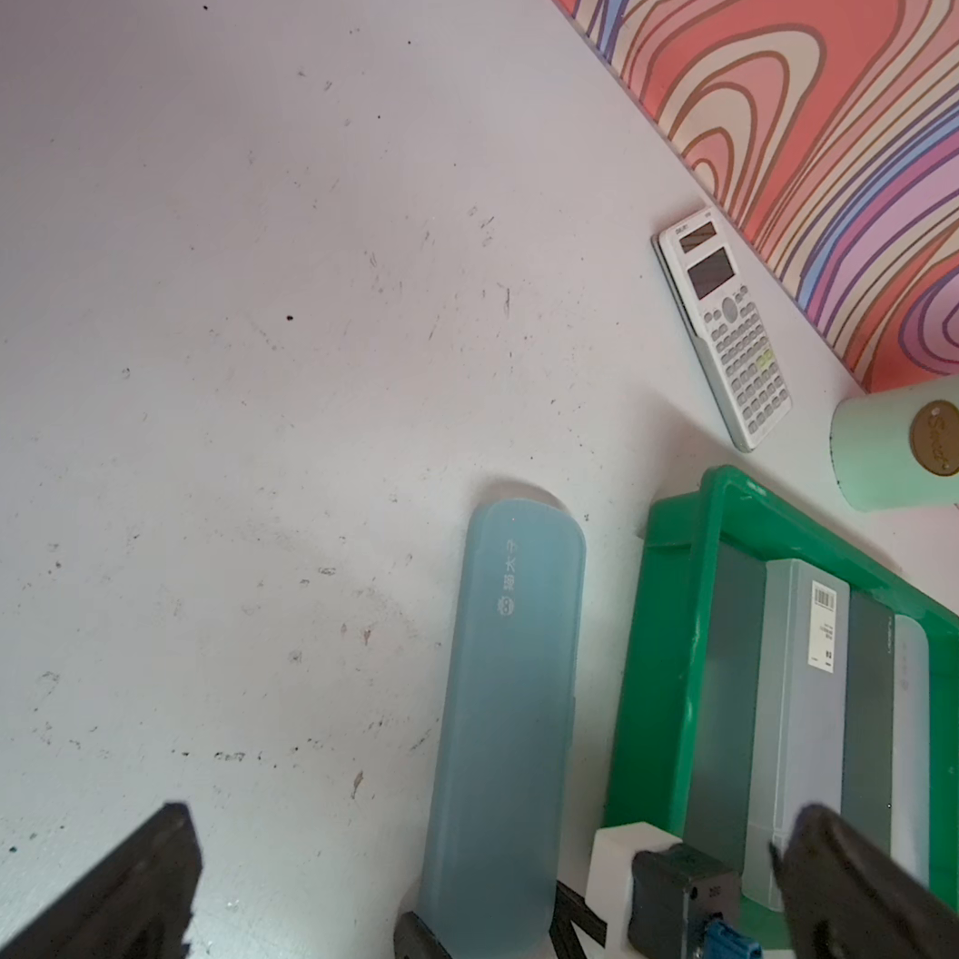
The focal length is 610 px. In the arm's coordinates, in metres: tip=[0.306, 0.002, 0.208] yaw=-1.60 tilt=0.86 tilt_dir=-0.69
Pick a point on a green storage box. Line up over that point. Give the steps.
Green storage box: pixel (682, 588)
Where the gripper would land: (217, 696)
Error right in the image ~ 0.246 m
Error up in the image ~ 0.043 m
Image right, in the arm's axes = (cos(yaw), sin(yaw)) = (cos(-1.60), sin(-1.60)) = (-0.029, -1.000)
Image up, in the arm's axes = (-sin(yaw), cos(yaw)) = (1.000, -0.029)
Move = error right * image right + error up * image up = 0.246 * (-0.029, -1.000) + 0.043 * (1.000, -0.029) = (0.036, -0.247) m
Target = tip + move = (0.306, 0.002) + (0.036, -0.247) = (0.342, -0.245) m
Distance to move = sqrt(0.036**2 + (-0.247)**2) = 0.250 m
Lined up already (within 0.02 m)? 0.250 >= 0.02, so no
